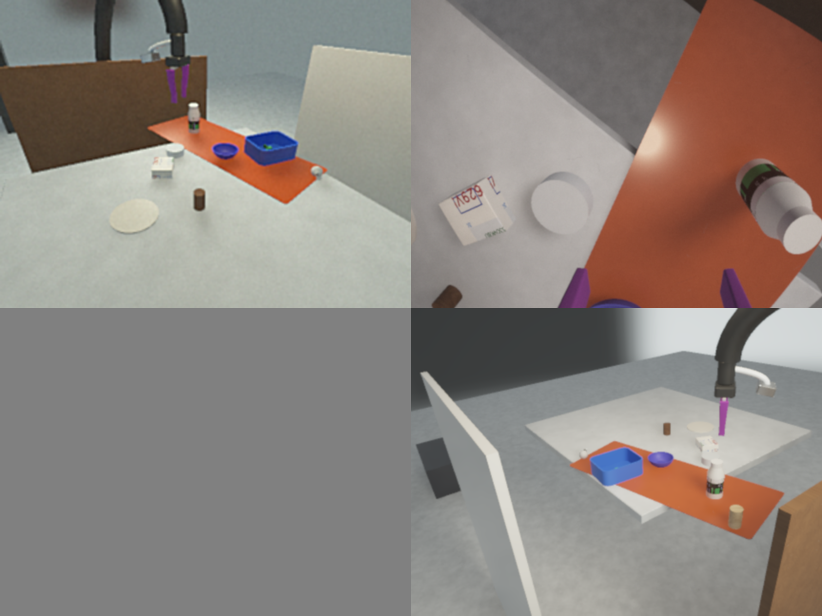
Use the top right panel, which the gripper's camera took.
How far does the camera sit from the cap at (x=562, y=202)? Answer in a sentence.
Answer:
The cap at (x=562, y=202) sits about 263 mm away.
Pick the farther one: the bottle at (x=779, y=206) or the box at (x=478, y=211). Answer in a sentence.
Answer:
I think the box.
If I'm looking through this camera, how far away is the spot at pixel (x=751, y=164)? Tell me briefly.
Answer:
Around 241 mm.
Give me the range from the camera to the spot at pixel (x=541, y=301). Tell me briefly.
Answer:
Somewhere near 335 mm.
